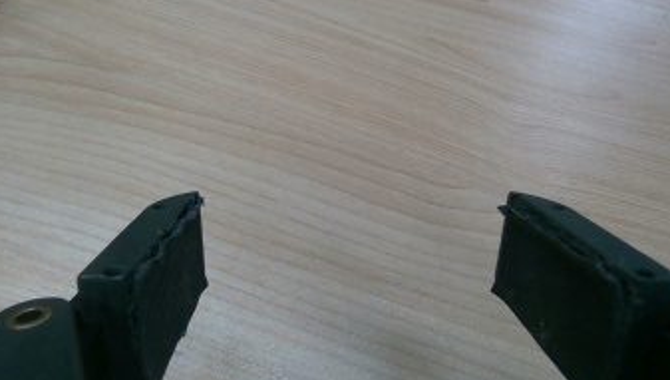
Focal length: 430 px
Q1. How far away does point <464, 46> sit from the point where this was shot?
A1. 0.233m.

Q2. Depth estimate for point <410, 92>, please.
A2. 0.204m.

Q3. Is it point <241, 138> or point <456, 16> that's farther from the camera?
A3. Point <456, 16>.

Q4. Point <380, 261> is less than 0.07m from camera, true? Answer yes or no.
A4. No.

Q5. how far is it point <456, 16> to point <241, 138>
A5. 0.153m.

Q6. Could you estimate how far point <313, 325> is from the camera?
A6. 0.132m.

